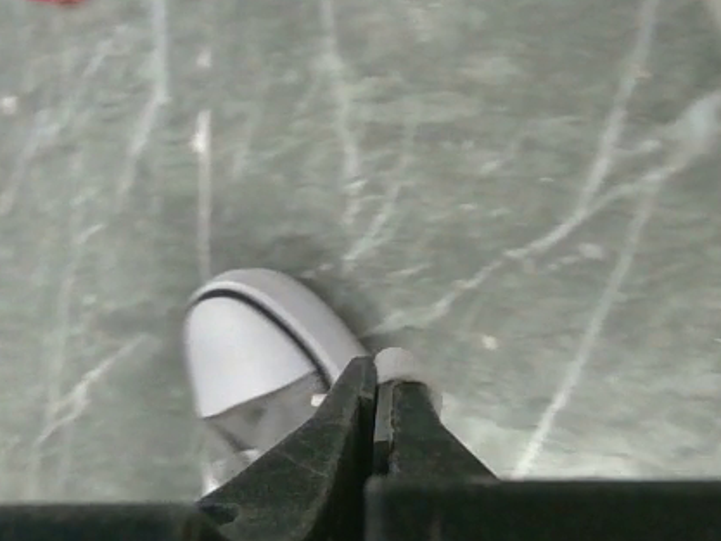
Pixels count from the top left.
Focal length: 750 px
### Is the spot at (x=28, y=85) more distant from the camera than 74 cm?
no

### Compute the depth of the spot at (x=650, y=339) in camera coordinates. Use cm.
Depth: 24.5 cm.

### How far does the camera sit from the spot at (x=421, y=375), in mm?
The camera is 304 mm from the spot at (x=421, y=375).

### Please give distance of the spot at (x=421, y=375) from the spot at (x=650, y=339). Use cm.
Roughly 9.6 cm.

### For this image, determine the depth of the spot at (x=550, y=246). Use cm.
The spot at (x=550, y=246) sits about 26.4 cm away.

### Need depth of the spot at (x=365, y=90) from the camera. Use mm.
308 mm or so.

